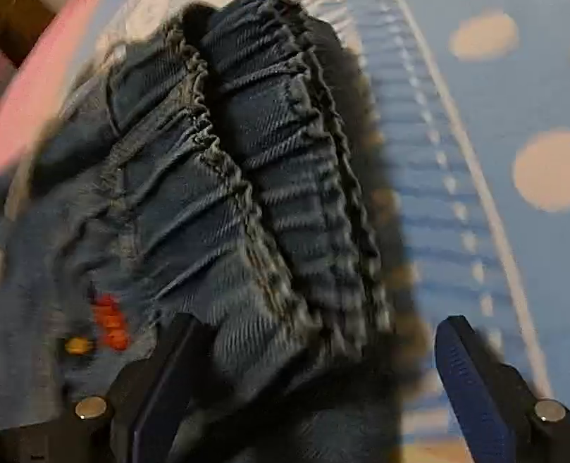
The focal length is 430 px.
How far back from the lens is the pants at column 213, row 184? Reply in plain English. The distance from the camera to the pants at column 213, row 184 is 0.141m.
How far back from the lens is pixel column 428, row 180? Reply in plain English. The distance from the camera to pixel column 428, row 180 is 0.138m.
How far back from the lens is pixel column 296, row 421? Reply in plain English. The distance from the camera to pixel column 296, row 421 is 0.120m.
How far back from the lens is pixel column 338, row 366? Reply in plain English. The distance from the camera to pixel column 338, row 366 is 0.114m.
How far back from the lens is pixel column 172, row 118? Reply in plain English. The distance from the camera to pixel column 172, row 118 is 0.161m.
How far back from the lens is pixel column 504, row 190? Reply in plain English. The distance from the camera to pixel column 504, row 190 is 0.120m.
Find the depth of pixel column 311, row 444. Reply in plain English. The photo places pixel column 311, row 444 at a depth of 0.117m.
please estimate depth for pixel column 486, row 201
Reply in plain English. The range from the camera to pixel column 486, row 201 is 0.123m.
